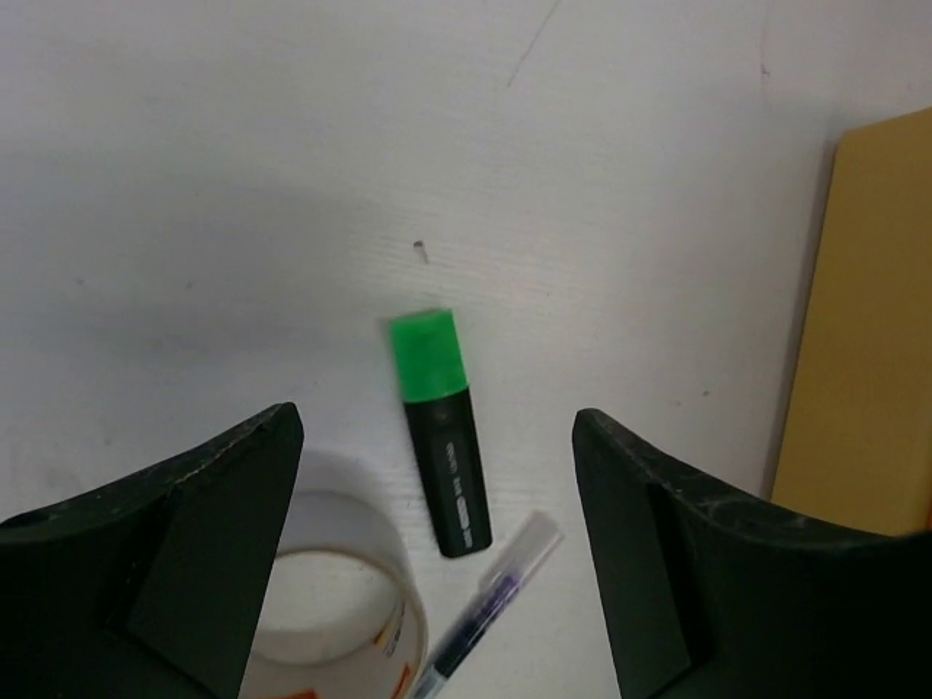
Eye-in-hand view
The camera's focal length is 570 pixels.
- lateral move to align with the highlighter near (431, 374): 4 millimeters left
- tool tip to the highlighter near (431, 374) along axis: 53 millimeters
